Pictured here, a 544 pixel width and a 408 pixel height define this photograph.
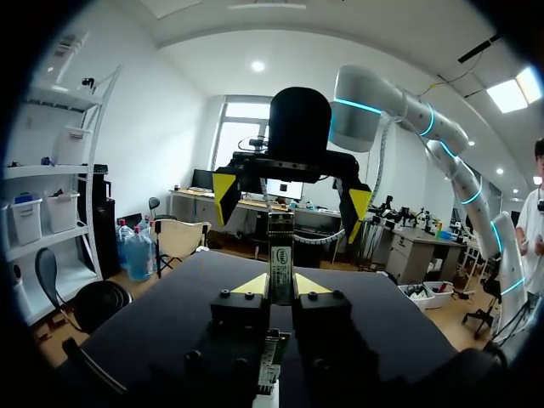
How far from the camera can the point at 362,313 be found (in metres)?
0.339

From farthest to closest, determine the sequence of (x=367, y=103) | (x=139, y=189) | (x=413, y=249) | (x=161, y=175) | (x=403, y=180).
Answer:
1. (x=403, y=180)
2. (x=161, y=175)
3. (x=139, y=189)
4. (x=413, y=249)
5. (x=367, y=103)

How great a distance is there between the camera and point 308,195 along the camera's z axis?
115.22 inches

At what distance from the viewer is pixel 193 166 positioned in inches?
116.46

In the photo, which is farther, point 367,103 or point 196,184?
point 196,184

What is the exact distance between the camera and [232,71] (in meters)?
1.988

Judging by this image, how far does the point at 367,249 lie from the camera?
7.823ft

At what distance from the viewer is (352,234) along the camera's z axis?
120 millimetres

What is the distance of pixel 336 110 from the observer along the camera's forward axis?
10.76 inches

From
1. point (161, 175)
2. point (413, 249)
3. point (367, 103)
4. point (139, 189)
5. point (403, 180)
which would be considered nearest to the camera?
point (367, 103)

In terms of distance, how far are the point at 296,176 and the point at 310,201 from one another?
277.4cm

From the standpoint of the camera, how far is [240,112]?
2963mm

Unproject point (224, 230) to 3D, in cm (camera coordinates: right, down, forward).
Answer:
(-97.8, 40.3, 302.7)

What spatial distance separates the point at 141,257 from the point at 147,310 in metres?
1.432

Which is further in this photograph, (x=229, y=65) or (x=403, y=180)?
(x=403, y=180)

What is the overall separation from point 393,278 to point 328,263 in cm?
118.3

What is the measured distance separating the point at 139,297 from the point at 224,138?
3284mm

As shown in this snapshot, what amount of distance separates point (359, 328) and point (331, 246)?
2.532 m

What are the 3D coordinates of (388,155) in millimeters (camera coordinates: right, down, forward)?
(1915, -932, 2647)

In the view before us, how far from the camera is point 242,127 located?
9.908 feet

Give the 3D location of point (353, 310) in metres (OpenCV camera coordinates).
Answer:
(0.173, 0.245, 0.351)

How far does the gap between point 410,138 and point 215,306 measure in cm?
367.2

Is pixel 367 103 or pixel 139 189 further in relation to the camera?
pixel 139 189
